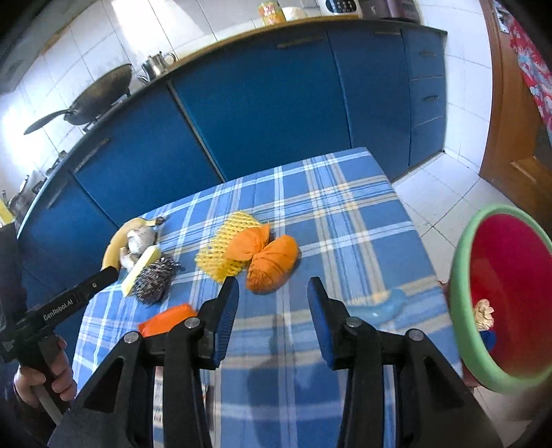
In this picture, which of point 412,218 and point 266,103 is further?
point 412,218

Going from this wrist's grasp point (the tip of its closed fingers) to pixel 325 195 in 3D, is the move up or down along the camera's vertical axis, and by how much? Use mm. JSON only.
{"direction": "up", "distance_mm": 77}

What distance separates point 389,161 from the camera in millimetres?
834

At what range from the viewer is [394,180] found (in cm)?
93.5

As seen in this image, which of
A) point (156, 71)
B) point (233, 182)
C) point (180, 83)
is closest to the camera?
point (233, 182)

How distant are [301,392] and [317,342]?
0.149ft

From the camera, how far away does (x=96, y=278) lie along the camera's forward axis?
154 millimetres

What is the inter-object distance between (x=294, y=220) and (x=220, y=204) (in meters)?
0.132

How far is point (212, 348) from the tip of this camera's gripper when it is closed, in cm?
6.7

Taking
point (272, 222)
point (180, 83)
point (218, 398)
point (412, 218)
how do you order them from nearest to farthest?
point (218, 398)
point (272, 222)
point (180, 83)
point (412, 218)

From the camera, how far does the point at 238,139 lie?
55.2cm

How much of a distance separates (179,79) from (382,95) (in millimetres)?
685

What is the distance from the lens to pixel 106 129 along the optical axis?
1.228ft

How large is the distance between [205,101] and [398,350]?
0.582 m

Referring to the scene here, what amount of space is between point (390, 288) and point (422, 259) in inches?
1.79

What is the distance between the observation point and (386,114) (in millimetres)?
665

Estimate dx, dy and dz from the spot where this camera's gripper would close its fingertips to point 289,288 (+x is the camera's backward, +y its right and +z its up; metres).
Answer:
(-0.065, 0.013, -0.021)

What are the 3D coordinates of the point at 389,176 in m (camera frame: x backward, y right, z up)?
(-0.902, 0.557, 0.249)

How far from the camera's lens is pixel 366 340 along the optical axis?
2.57 inches

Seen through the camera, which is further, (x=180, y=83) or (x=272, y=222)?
(x=180, y=83)

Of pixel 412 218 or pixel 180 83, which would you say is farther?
pixel 412 218

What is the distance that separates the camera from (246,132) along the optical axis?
54.8cm

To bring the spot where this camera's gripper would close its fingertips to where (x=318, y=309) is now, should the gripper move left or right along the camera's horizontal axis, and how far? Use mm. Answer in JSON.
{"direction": "right", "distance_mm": 20}

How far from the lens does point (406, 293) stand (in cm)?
15.0

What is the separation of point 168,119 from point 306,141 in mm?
418

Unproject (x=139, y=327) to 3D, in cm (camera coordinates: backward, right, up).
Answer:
(-17.8, -14.7, -10.9)

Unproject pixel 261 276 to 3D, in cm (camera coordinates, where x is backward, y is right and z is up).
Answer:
(-18.8, -1.2, -4.3)
